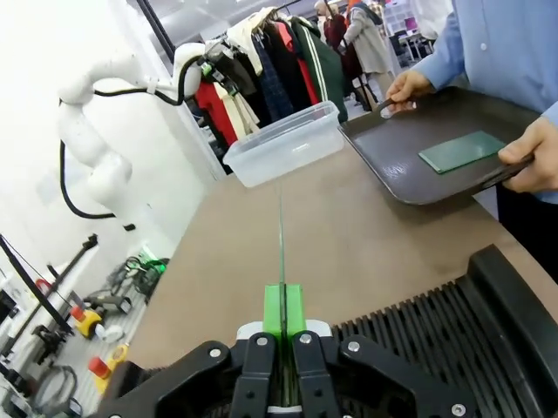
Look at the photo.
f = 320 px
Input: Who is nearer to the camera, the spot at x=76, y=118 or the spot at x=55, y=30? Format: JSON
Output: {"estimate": "spot at x=76, y=118"}
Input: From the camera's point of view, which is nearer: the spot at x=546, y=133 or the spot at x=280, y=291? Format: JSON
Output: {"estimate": "spot at x=280, y=291"}
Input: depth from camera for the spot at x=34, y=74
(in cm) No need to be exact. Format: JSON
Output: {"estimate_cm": 159}
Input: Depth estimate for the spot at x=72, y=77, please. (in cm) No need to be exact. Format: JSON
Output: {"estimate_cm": 75}
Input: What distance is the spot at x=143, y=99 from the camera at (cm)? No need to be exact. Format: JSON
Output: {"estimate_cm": 179}
